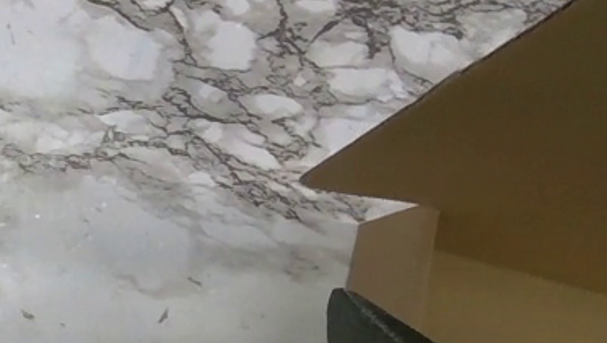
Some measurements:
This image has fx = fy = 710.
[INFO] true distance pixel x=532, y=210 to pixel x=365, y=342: 12.3 centimeters.
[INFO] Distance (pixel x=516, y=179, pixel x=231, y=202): 12.6 centimeters.
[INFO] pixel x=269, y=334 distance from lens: 29.7 centimeters.
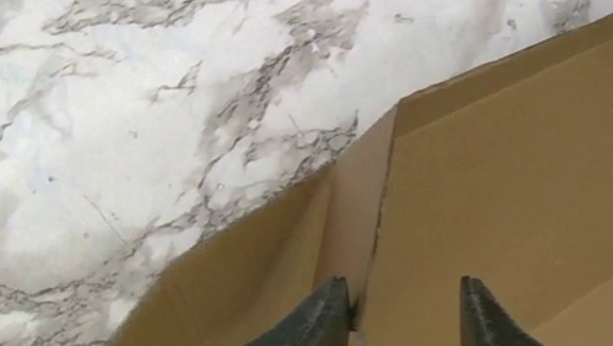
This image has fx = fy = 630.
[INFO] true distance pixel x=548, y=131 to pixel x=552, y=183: 3.4 centimeters.
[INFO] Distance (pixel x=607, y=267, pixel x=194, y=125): 25.6 centimeters.
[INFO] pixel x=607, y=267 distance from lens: 35.9 centimeters.
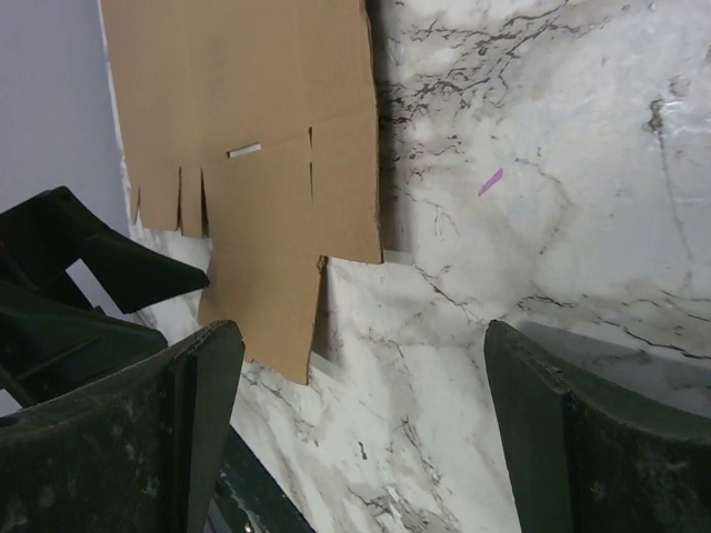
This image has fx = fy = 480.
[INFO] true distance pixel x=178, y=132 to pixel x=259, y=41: 18.9 centimeters.
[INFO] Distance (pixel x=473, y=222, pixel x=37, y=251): 29.4 centimeters.
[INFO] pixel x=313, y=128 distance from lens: 22.5 centimeters.
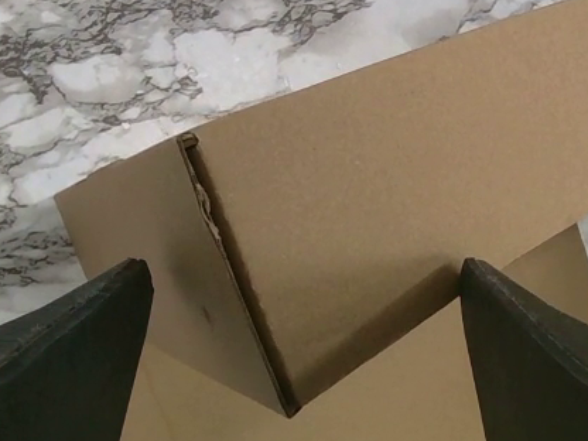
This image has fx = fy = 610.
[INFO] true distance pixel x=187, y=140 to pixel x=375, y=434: 27.3 centimeters.
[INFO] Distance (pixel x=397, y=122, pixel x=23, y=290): 19.5 centimeters.
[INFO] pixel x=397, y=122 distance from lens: 14.1 centimeters.
